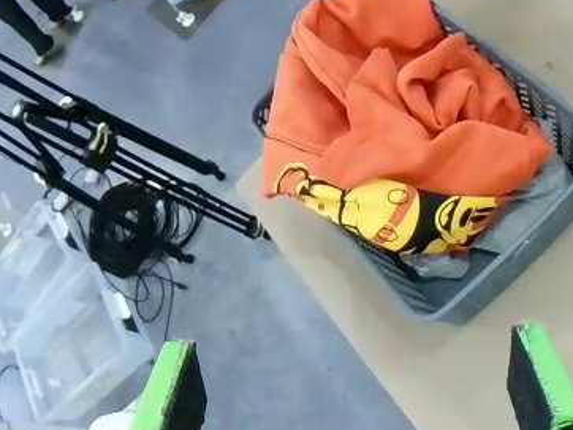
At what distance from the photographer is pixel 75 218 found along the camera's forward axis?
2.139 m

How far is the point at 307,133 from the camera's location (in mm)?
509

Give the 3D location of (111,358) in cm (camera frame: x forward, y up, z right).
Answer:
(173.9, -45.9, -56.2)

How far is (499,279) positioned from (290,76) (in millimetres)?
270

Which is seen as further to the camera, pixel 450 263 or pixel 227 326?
pixel 227 326

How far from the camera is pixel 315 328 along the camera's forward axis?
158.9 cm

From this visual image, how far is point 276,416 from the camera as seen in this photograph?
156.3 centimetres

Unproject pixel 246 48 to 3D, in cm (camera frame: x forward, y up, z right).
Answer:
(204.5, 61.0, -15.6)

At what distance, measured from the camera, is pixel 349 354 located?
1519mm

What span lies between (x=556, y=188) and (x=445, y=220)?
13.7cm

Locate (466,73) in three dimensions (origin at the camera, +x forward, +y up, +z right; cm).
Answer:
(48.7, 12.7, 16.1)

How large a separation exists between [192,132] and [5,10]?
1.242 m

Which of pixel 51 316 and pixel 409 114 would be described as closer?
pixel 409 114

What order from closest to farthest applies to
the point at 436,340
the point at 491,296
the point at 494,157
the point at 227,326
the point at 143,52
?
1. the point at 494,157
2. the point at 491,296
3. the point at 436,340
4. the point at 227,326
5. the point at 143,52

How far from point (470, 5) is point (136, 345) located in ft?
4.900

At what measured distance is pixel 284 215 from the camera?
69.2 centimetres

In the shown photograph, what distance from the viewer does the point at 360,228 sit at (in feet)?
1.625

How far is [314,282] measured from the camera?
2.116ft

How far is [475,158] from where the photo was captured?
0.463 metres

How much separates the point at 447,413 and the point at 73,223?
1875 mm

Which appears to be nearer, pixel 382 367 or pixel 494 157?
pixel 494 157

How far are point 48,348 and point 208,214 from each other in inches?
40.03

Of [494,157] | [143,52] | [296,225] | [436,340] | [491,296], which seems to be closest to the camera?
[494,157]
